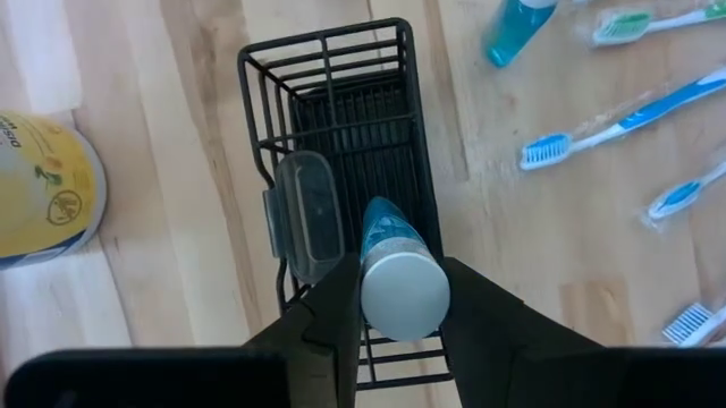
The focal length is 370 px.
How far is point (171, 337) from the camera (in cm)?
28.0
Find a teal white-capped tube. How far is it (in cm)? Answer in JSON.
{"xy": [404, 287], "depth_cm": 8.5}
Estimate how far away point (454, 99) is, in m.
0.254
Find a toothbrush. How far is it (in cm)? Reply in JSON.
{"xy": [546, 152], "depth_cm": 24.2}
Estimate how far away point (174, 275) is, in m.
0.276
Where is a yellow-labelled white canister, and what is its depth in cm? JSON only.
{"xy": [51, 170], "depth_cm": 23.1}
